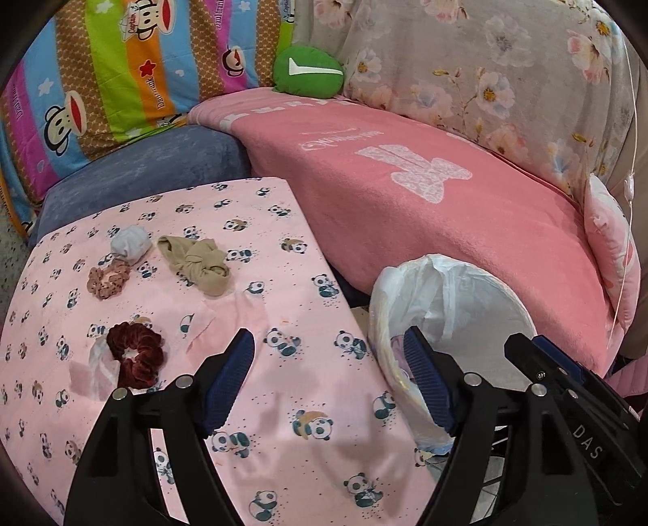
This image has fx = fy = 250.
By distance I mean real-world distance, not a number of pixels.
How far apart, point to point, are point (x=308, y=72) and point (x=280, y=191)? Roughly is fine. about 895 mm
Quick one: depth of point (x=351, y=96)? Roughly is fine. about 1018 mm
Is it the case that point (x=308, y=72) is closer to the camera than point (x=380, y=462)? no
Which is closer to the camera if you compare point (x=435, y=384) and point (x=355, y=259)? point (x=435, y=384)
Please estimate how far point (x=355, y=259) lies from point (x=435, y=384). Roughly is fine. about 431 mm
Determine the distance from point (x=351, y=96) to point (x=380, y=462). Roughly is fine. about 1316 mm
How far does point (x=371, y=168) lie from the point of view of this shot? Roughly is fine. about 436 mm
